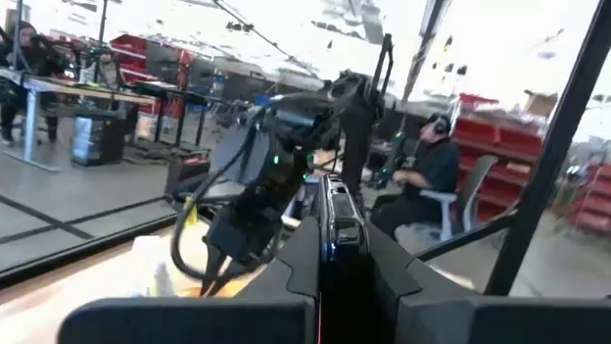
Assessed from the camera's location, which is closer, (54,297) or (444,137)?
(54,297)

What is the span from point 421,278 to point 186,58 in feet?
17.13

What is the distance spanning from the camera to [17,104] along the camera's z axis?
320.3 cm

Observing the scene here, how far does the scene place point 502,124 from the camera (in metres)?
3.56

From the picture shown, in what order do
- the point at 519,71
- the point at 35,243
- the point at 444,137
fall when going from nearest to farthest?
the point at 35,243 < the point at 444,137 < the point at 519,71

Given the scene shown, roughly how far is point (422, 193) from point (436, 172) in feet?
0.62

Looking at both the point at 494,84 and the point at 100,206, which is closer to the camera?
the point at 100,206

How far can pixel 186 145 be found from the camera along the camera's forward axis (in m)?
4.88

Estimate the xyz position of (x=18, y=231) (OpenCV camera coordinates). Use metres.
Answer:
(-1.864, 0.388, 2.027)

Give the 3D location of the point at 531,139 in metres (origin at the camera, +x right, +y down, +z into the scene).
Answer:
(2.486, -0.355, 3.470)

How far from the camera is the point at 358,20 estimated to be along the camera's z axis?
4511 millimetres

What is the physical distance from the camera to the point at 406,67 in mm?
4313

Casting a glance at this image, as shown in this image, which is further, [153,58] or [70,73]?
[153,58]

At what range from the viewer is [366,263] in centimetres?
7.8

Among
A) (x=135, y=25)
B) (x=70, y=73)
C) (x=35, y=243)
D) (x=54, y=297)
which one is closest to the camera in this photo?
(x=54, y=297)

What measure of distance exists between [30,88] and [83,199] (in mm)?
1297

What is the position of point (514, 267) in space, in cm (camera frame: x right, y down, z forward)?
(44.2, 20.1, 66.3)

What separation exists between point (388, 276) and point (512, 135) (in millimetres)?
4173

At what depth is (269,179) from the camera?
34.1 cm

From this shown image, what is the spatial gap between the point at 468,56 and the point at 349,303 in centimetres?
466.5

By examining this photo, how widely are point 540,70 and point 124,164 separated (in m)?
5.25

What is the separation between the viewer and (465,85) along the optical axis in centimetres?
408.9

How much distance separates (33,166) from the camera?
10.253 ft
